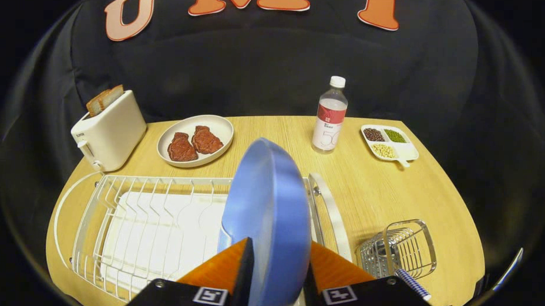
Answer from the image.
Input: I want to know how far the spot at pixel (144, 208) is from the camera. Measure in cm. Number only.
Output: 29
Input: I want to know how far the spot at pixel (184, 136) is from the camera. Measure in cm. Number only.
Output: 45
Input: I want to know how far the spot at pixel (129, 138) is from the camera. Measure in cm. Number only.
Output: 41
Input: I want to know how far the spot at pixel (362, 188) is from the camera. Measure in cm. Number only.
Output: 35
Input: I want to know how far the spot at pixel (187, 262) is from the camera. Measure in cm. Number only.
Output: 22
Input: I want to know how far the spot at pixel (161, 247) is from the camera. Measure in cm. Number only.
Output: 23
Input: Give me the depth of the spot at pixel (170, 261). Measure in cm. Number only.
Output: 22
